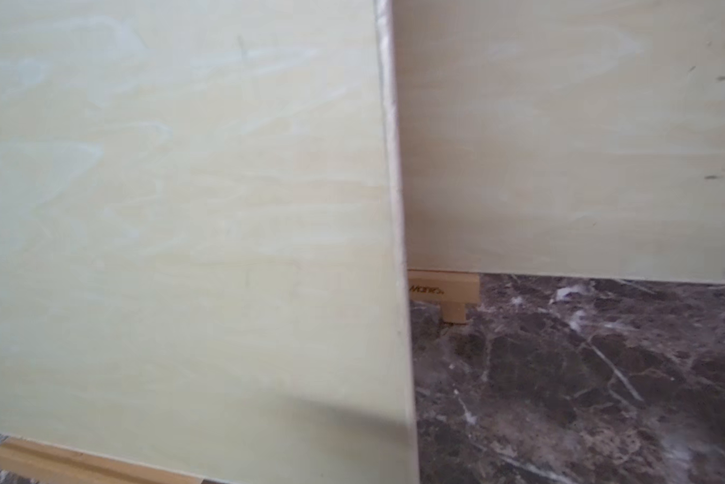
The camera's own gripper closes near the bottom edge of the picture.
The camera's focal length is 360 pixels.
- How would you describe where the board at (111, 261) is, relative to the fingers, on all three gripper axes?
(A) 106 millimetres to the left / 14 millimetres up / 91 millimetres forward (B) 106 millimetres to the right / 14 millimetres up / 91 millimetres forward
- (A) 106 millimetres to the left / 14 millimetres up / 91 millimetres forward
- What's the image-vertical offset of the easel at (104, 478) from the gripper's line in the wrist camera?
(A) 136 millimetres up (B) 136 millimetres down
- (B) 136 millimetres down
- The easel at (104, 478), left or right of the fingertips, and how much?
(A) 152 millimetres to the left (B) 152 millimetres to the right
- (A) 152 millimetres to the left
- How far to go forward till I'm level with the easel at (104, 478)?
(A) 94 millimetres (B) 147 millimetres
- (A) 94 millimetres
